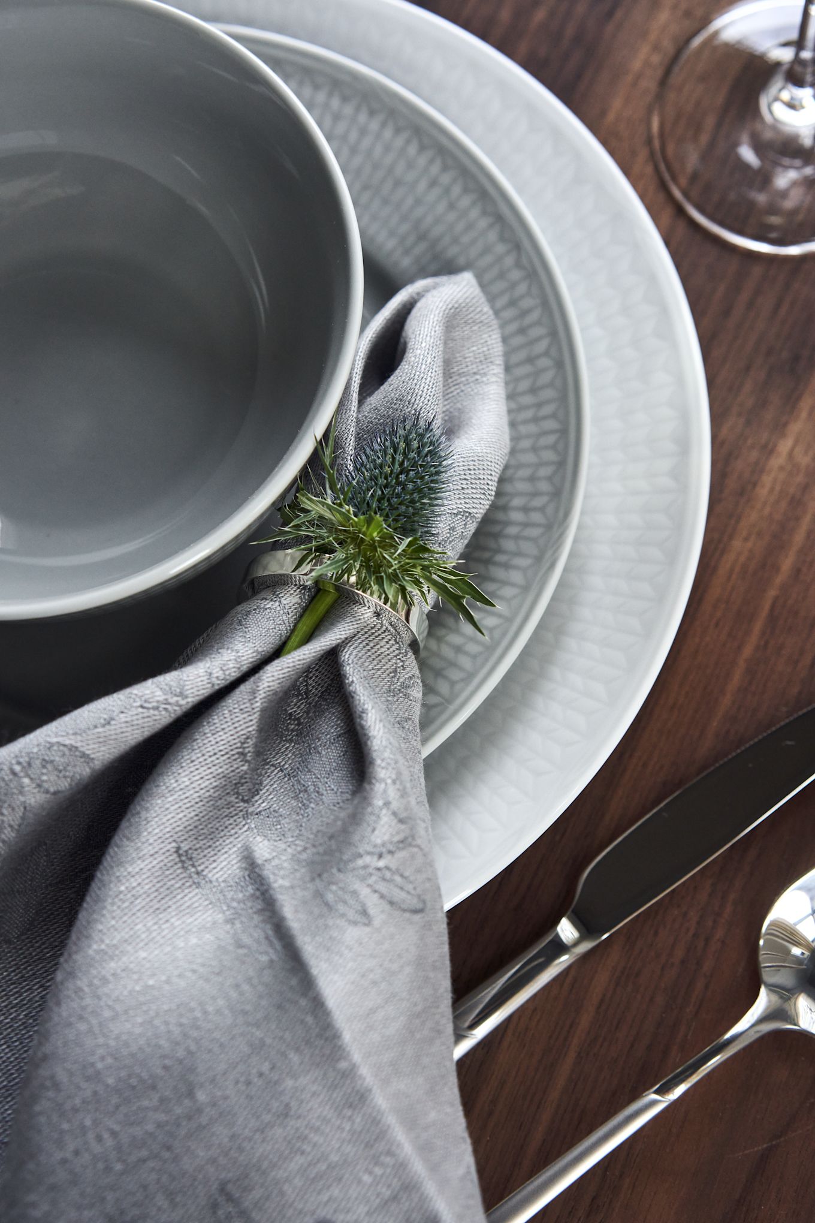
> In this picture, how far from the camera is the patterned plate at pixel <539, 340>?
299 millimetres
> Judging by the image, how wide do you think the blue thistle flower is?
23 millimetres
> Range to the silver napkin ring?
267 millimetres
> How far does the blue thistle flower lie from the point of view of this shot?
271 millimetres
